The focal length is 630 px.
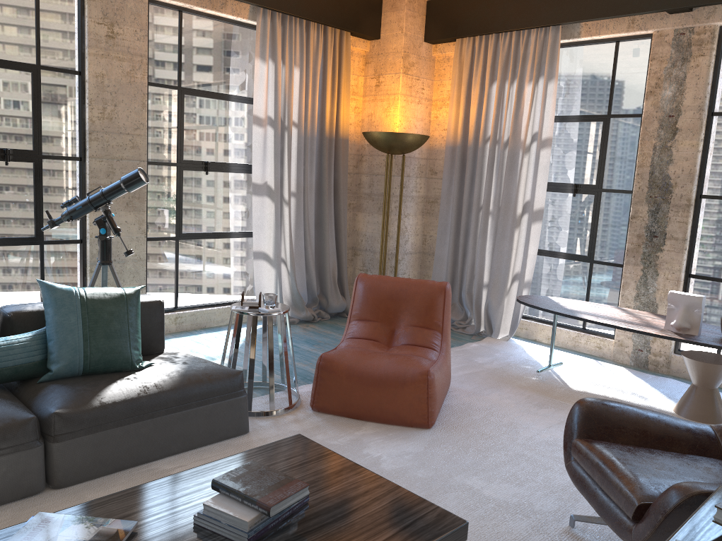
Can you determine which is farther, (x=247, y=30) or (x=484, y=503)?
(x=247, y=30)

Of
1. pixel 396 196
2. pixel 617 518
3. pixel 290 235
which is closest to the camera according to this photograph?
pixel 617 518

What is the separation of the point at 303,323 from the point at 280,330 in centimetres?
199

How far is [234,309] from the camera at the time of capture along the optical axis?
12.1 ft

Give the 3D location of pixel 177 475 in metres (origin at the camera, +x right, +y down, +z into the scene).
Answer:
(-0.67, 0.75, 2.30)

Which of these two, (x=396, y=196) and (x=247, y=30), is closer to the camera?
(x=247, y=30)

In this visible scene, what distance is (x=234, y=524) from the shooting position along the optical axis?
1.92m

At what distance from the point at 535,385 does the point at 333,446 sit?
184 cm

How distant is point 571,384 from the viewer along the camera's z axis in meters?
4.61

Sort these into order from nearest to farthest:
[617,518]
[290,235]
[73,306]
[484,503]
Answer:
[617,518] → [484,503] → [73,306] → [290,235]

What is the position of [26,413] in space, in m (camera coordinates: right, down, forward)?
(-1.43, 0.61, 2.69)

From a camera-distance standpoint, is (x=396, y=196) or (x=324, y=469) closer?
(x=324, y=469)

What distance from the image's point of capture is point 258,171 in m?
5.63

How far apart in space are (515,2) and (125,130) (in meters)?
3.53

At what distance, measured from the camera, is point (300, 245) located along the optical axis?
5.96 metres

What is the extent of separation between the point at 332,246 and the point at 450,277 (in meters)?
1.22

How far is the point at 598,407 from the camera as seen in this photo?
8.73 ft

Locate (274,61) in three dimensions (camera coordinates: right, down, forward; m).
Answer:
(-0.76, -1.86, 5.56)

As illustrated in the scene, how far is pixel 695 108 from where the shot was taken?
188 inches

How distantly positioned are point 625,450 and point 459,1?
190 inches

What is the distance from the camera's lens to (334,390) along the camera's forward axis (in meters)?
3.74

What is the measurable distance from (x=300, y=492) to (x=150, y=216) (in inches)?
146

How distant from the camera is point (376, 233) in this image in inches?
258
